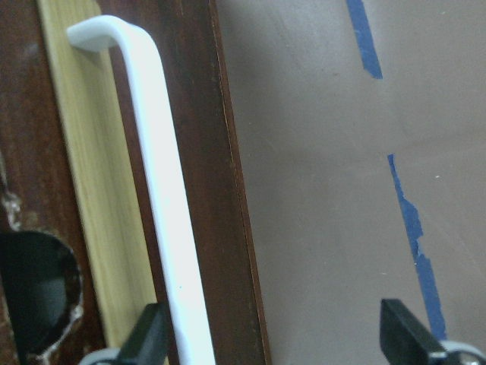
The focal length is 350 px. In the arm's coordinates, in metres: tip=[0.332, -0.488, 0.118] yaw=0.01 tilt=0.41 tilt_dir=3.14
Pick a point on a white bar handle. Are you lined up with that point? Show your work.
White bar handle: at (102, 32)
Spot straight below the gripper: (322, 245)
Error right in the image ≈ -0.046 m
Error up in the image ≈ 0.116 m
Image right, in the arm's axes = (cos(yaw), sin(yaw)) = (cos(0.01), sin(0.01)) = (1.000, 0.010)
Image up, in the arm's axes = (-sin(yaw), cos(yaw)) = (-0.010, 1.000)
Move = error right * image right + error up * image up = -0.046 * (1.000, 0.010) + 0.116 * (-0.010, 1.000) = (-0.047, 0.116) m
New position = tip + move = (0.332, -0.488) + (-0.047, 0.116) = (0.285, -0.372) m
Length of the move = sqrt((-0.047)^2 + 0.116^2) = 0.125 m
Lined up (within 0.02 m)? 0.125 >= 0.02, so no
